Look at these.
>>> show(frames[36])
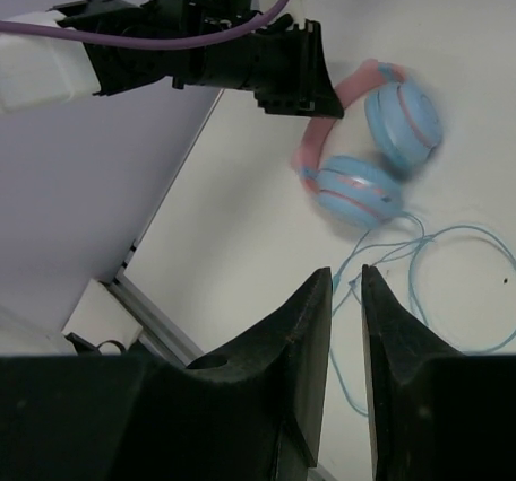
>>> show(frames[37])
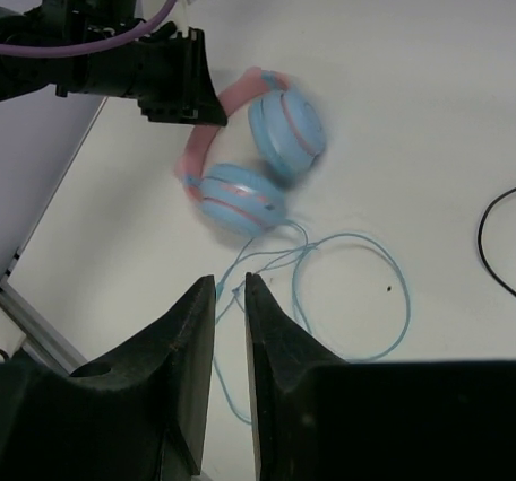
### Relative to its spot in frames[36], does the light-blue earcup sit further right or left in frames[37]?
Left

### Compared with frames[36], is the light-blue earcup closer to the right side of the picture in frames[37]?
No

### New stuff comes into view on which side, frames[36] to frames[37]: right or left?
Right

